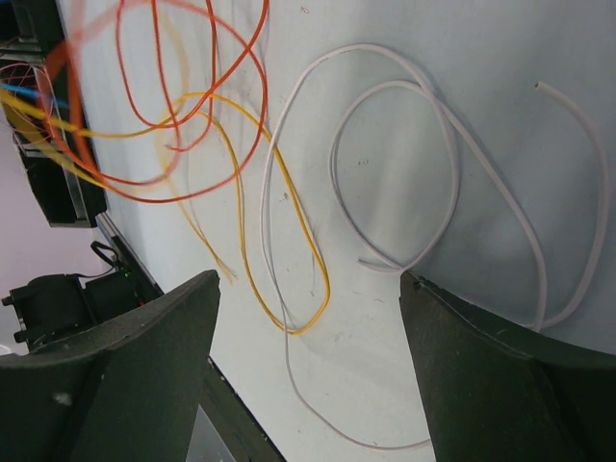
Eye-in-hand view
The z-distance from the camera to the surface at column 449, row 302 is 10.5 centimeters.
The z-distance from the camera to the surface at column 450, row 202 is 12.5 centimeters.
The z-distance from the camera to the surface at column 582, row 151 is 9.2 centimeters.
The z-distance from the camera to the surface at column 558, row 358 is 6.3 centimeters.
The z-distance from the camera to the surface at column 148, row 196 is 39.2 centimeters.
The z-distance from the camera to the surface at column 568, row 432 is 5.7 centimeters.
